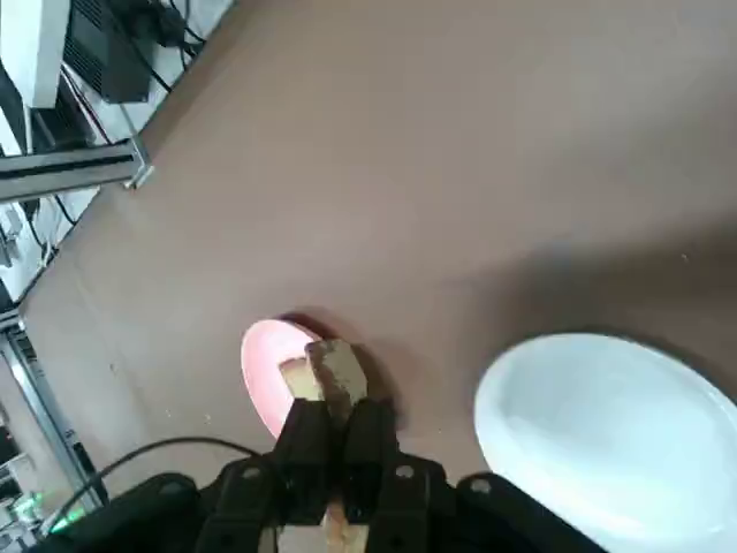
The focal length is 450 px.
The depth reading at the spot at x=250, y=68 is 41.7 centimetres.
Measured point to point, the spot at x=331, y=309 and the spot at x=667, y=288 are 29.6 centimetres apart.
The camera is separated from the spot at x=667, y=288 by 26.4 centimetres.
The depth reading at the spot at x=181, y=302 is 67.0 centimetres.
